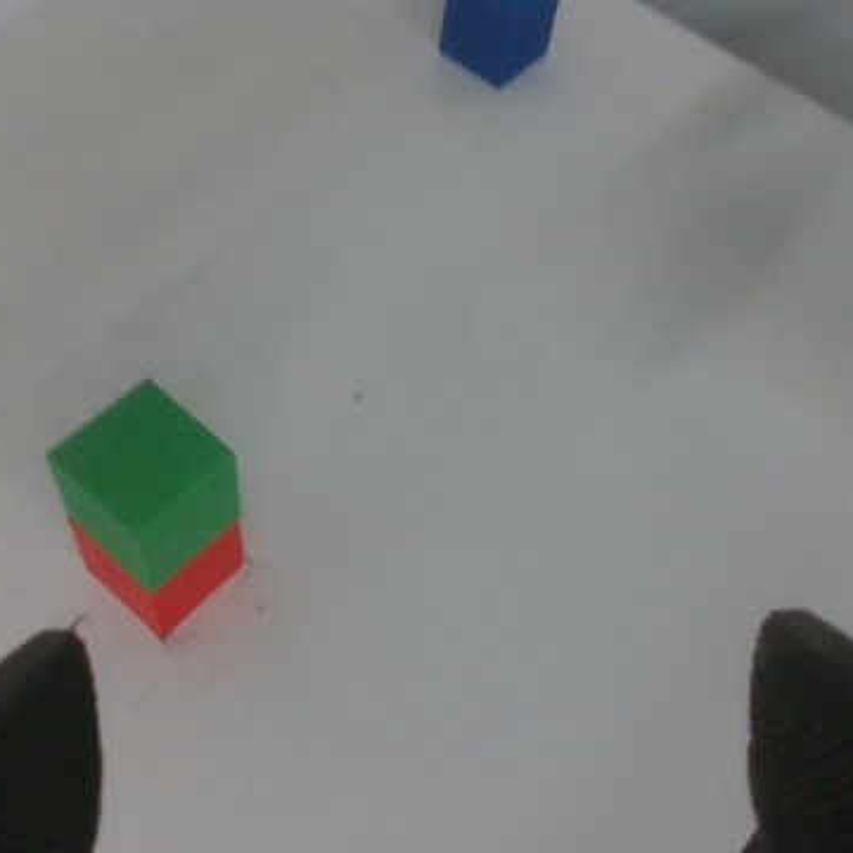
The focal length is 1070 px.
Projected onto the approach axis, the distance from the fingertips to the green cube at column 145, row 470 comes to eleven inches.
